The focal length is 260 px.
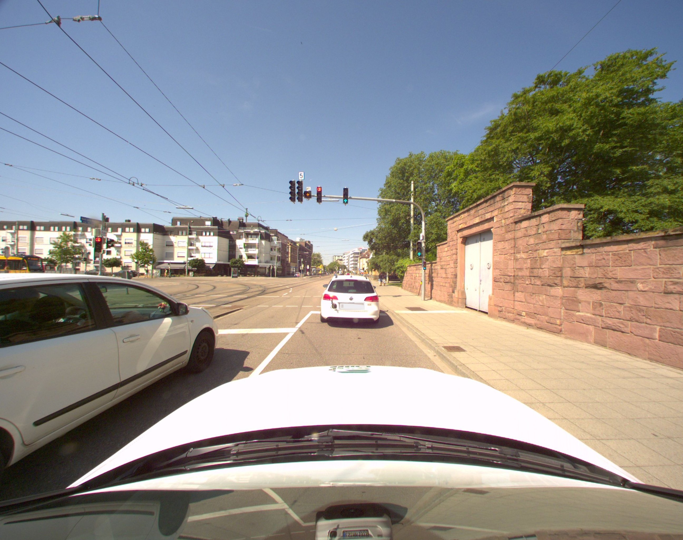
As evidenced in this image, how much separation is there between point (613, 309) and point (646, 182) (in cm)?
1303

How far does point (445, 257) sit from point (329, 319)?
7.27m

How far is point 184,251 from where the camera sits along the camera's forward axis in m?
63.9

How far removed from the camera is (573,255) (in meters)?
5.24

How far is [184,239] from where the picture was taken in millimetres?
63868

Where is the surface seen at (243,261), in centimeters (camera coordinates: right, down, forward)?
(-2665, -181, 6637)

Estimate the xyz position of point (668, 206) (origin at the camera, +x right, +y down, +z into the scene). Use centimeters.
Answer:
(1155, -221, 916)

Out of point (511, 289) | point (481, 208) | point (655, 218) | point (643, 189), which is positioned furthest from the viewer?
point (643, 189)

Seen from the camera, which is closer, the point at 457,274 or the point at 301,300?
the point at 457,274

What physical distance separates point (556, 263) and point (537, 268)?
1.82ft

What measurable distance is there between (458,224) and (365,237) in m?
16.8

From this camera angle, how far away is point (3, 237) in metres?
61.3

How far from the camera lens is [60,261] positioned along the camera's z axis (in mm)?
51724

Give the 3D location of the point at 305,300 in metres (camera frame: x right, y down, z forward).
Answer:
(-2.18, 1.68, 13.47)

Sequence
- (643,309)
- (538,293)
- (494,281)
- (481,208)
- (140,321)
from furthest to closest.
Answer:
1. (481,208)
2. (494,281)
3. (538,293)
4. (643,309)
5. (140,321)

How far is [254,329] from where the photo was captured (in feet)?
22.2

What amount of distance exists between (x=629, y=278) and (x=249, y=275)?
72855 millimetres

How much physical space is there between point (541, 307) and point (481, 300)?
128 inches

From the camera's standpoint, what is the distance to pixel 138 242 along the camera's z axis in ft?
170

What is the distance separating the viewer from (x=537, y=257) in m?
6.20

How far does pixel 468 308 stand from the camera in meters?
10.3

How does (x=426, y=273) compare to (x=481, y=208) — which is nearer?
(x=481, y=208)

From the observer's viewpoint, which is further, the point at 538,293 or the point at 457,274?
the point at 457,274
